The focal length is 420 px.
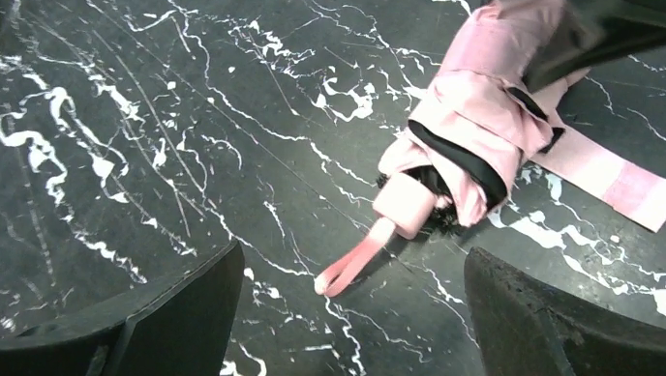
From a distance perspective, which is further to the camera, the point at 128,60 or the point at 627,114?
the point at 128,60

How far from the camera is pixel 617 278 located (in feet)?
0.729

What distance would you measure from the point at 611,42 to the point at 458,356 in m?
0.178

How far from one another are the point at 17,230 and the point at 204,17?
21.7 centimetres

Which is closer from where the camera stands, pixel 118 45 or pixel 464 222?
pixel 464 222

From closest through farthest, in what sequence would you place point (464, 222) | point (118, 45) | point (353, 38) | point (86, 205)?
point (464, 222)
point (353, 38)
point (86, 205)
point (118, 45)

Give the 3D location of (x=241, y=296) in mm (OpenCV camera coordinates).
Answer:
(-59, 71, 275)

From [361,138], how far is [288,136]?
5.0 centimetres

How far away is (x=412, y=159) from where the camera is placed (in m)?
0.212

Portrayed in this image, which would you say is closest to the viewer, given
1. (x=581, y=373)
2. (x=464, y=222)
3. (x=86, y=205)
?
(x=581, y=373)

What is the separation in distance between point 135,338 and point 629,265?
0.249m

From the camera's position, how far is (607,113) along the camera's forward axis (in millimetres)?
241

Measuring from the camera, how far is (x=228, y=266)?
0.138 meters

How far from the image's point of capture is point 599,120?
241 millimetres

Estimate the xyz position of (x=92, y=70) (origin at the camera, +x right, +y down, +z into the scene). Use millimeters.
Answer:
(-189, -93, 343)

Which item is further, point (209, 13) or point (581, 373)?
point (209, 13)

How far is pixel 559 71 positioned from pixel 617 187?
0.090 meters

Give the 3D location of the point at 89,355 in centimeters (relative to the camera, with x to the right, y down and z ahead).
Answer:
(-3.9, 2.7, 6.7)

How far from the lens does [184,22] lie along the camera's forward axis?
1.081 feet

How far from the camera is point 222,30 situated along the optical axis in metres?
0.319

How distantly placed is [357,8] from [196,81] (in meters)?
0.129

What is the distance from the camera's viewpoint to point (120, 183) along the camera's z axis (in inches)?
12.41

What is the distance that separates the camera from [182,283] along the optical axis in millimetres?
107
